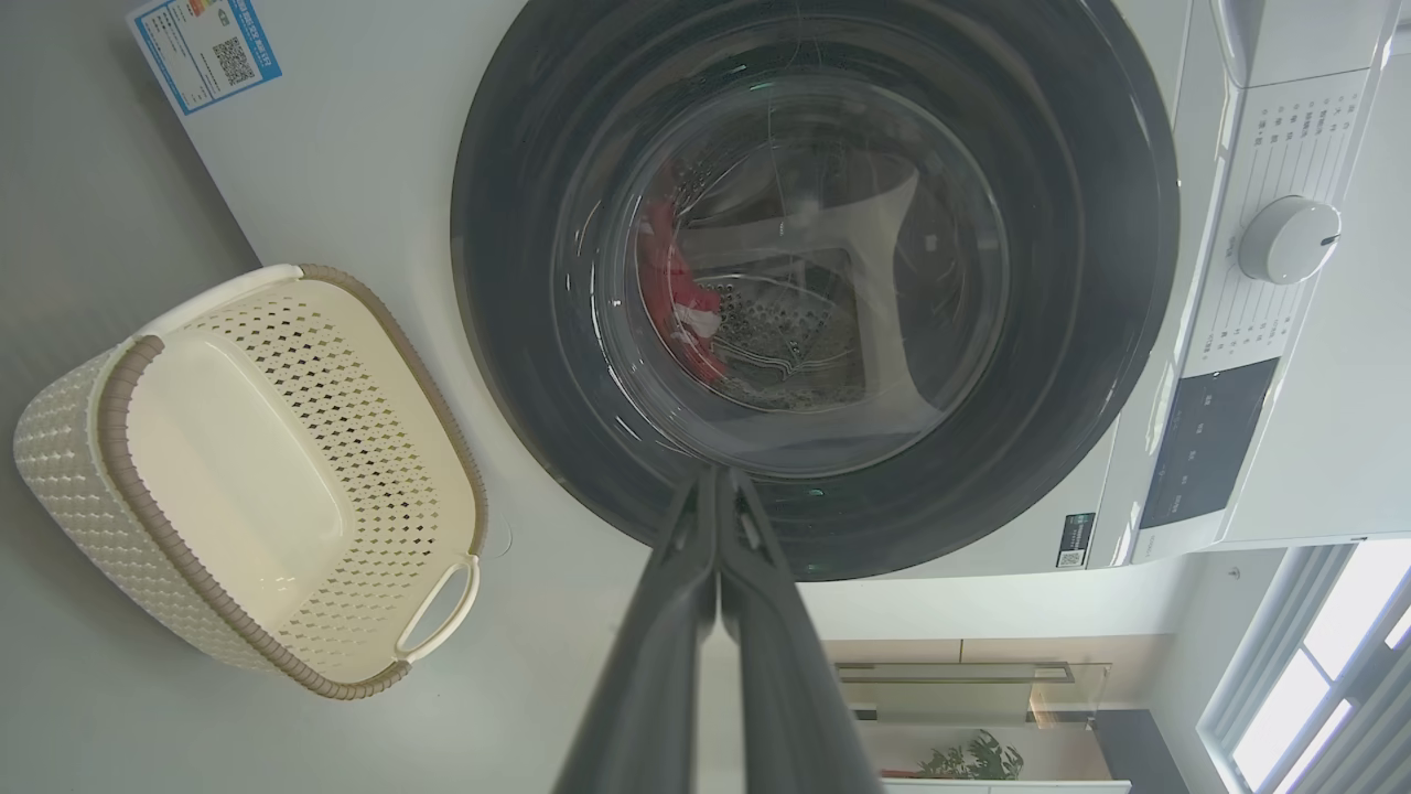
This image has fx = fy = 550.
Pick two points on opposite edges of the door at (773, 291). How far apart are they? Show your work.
Actual size ≈ 41.9 cm
Edge pixels: (456, 291), (1167, 291)
Apparent size = 1167 - 456 = 711 px
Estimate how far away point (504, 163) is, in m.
0.317
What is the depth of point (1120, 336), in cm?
31.2
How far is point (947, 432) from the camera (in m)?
0.387
